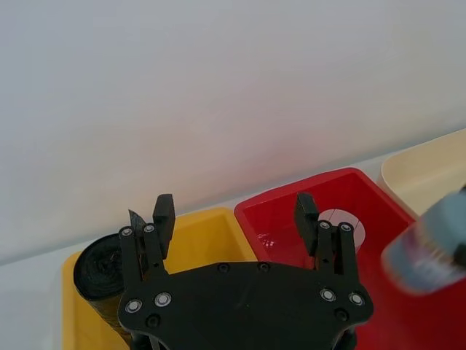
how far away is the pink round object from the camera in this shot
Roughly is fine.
About 30 cm from the camera.
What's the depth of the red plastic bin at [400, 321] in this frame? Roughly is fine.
I'd estimate 30 cm.
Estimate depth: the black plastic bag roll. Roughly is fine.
It's roughly 17 cm from the lens.
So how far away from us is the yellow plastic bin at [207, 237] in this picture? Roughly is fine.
Maybe 34 cm.
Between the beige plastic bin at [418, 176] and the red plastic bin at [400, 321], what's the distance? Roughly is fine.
Somewhere around 23 cm.
